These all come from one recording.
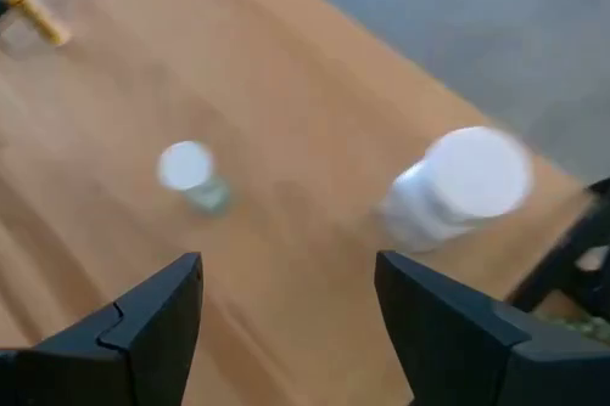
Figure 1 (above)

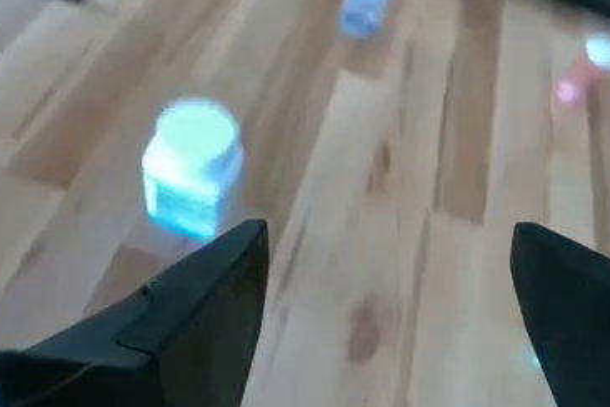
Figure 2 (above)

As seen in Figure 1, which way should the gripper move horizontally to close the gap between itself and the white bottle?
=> right
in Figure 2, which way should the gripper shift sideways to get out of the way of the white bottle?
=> right
